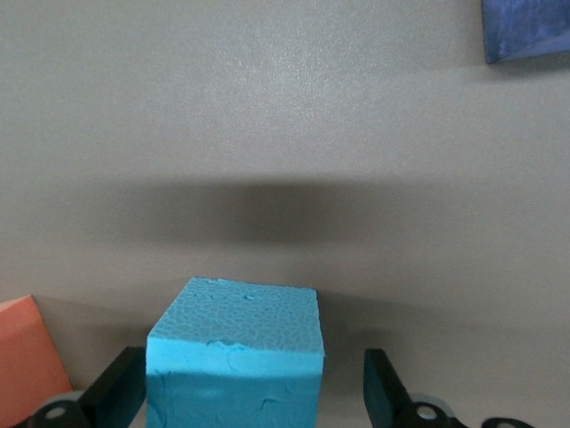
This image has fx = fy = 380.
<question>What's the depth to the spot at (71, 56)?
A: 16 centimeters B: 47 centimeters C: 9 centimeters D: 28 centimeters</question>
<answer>A</answer>
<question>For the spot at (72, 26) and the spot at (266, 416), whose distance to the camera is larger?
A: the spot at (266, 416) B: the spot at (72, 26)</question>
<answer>B</answer>
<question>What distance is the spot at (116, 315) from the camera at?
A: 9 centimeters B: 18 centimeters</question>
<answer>B</answer>
